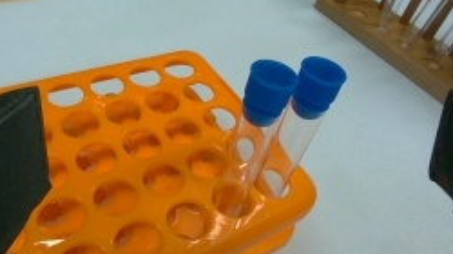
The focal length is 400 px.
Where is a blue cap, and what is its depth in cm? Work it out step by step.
Pixel: (321, 77)
Endpoints: (301, 116), (329, 60)
Size in the image = sqrt((329 - 301)^2 + (116 - 60)^2) = 63 px
Actual size ≈ 2.3 cm
Distance = focal length * actual size / size in the image = 400 * 2.3 / 63 = 14.6 cm
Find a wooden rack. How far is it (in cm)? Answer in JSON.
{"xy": [443, 73], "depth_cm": 34.8}
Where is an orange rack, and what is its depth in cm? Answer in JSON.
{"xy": [127, 240], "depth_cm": 15.5}
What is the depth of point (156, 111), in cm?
20.5
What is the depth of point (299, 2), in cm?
44.0
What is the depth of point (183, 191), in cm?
17.1
